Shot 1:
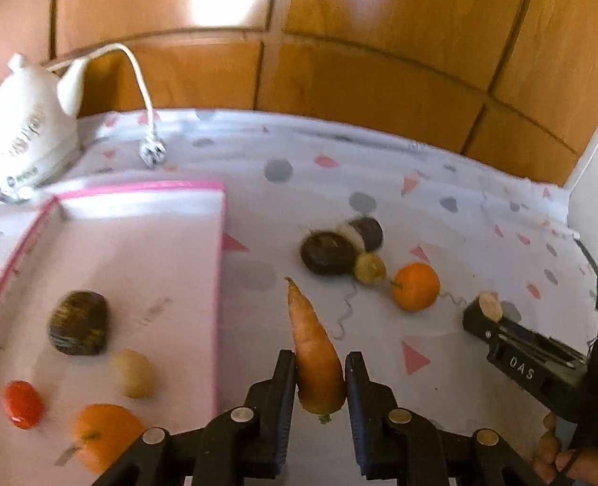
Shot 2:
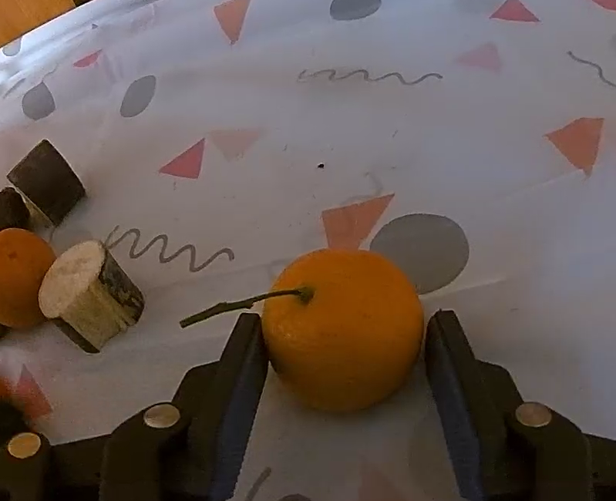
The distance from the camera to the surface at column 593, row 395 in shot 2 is 9.6 cm.
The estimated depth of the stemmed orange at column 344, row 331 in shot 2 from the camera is 10.1 cm.
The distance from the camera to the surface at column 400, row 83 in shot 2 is 19.4 cm.
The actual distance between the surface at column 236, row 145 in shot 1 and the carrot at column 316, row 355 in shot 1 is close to 32.7 cm.
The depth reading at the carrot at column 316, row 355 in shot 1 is 10.4 cm.
